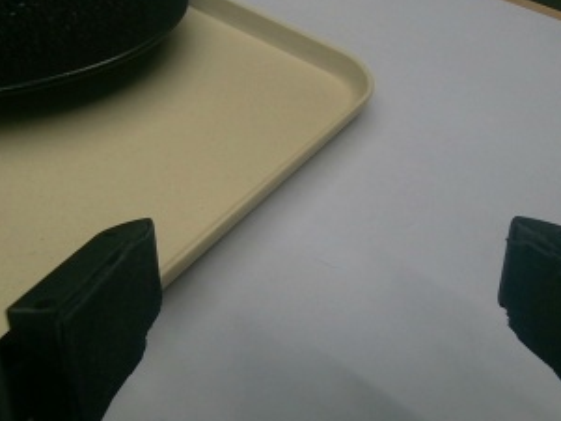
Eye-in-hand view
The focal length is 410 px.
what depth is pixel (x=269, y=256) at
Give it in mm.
155 millimetres
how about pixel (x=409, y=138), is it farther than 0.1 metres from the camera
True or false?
True
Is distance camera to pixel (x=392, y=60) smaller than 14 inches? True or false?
True
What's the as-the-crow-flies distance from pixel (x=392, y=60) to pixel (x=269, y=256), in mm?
180 millimetres
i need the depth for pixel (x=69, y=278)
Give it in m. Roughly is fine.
0.07 metres
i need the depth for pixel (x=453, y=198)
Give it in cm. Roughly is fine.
19 centimetres
